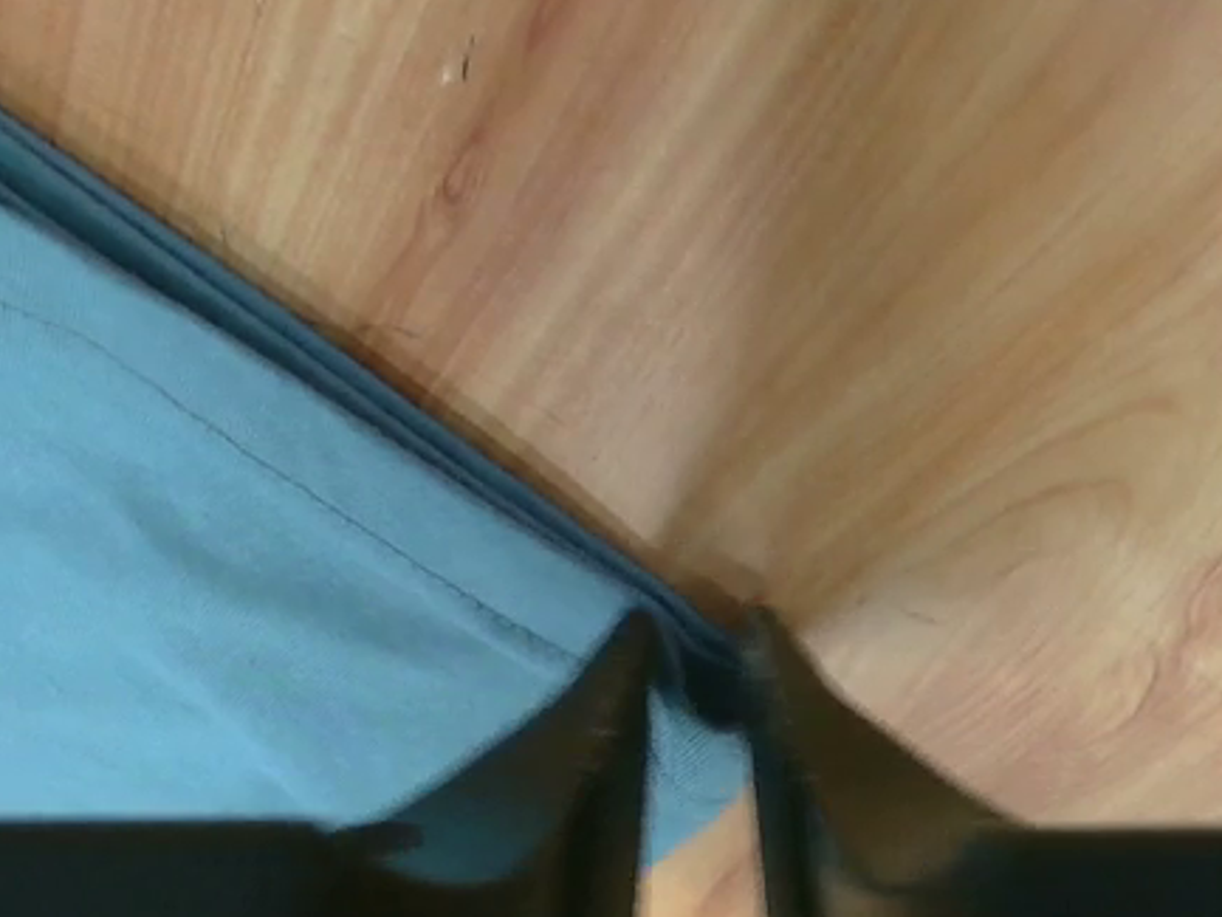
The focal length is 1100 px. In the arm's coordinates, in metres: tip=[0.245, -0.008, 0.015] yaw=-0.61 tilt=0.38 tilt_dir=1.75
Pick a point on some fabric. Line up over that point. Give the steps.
Fabric: pixel (150, 562)
Where the gripper would land: (702, 641)
Offset right in the image ≈ -0.088 m
Offset up in the image ≈ -0.002 m
Image right, in the arm's axes = (cos(yaw), sin(yaw)) = (cos(-0.61), sin(-0.61)) = (0.820, -0.573)
Image up, in the arm's axes = (-sin(yaw), cos(yaw)) = (0.573, 0.820)
Move = offset right × image right + offset up × image up = -0.088 × (0.820, -0.573) + (-0.002) × (0.573, 0.820) = (-0.073, 0.049) m
Goal = tip + move = (0.245, -0.008) + (-0.073, 0.049) = (0.172, 0.041) m
Distance to move = √((-0.073)² + 0.049²) = 0.088 m
Lined up already (within 0.02 m)? 0.088 ≥ 0.02, so no
